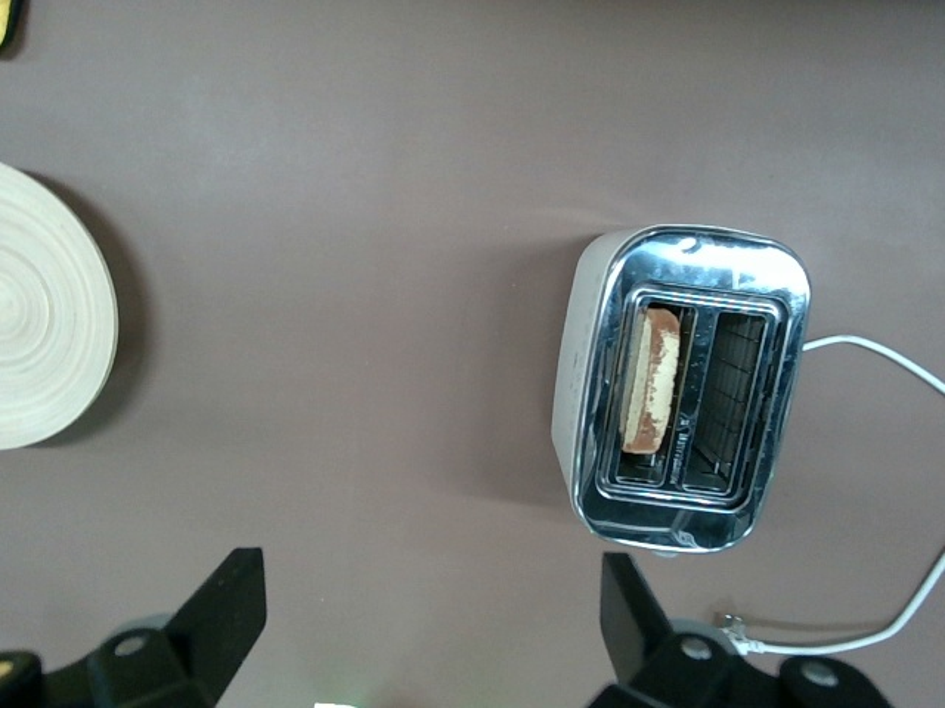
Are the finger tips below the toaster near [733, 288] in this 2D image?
Yes.
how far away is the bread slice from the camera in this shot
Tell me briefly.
Approximately 385 mm.
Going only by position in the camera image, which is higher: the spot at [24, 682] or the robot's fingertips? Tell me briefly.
In the camera image, the robot's fingertips appear higher than the spot at [24, 682].
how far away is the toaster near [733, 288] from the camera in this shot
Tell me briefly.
Approximately 406 mm.
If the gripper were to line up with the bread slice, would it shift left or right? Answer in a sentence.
For the bread slice, it's right.
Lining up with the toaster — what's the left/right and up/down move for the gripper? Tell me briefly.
Just 196 mm right and 80 mm up.
